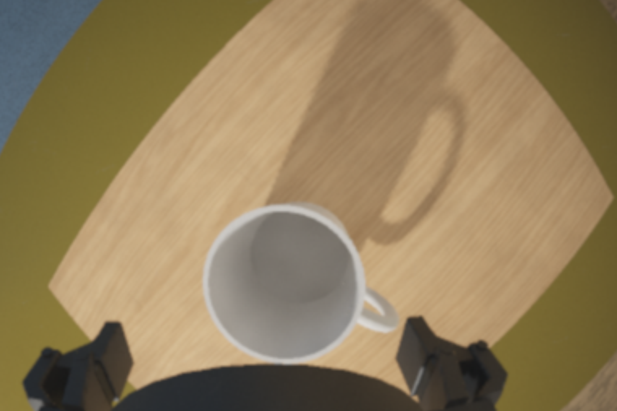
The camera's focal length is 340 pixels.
In the wrist camera image, the vertical offset of pixel (x=104, y=51) from the gripper's pointing line is 151 millimeters up.
The gap between the jaw tips and the mug @ (x=289, y=285) is about 168 millimeters.
With respect to the gripper tips, the lateral displacement of pixel (x=159, y=51) is 100 millimeters to the left.
Pixel (x=109, y=195) is located 263 millimeters from the end effector's fingertips.
Aligning the TCP with pixel (x=104, y=51) requires a shift to the left.
The forward offset of pixel (x=104, y=51) from the gripper's fingertips along the approach axis is 262 millimeters.
